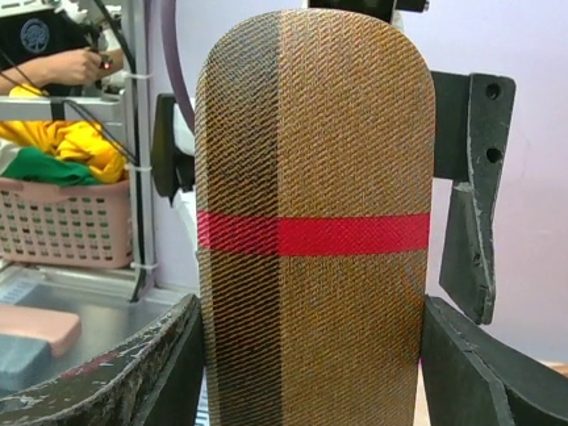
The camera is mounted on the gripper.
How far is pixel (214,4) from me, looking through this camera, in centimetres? 72.8 cm
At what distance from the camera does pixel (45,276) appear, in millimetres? 953 mm
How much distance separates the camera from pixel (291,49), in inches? 4.6 in
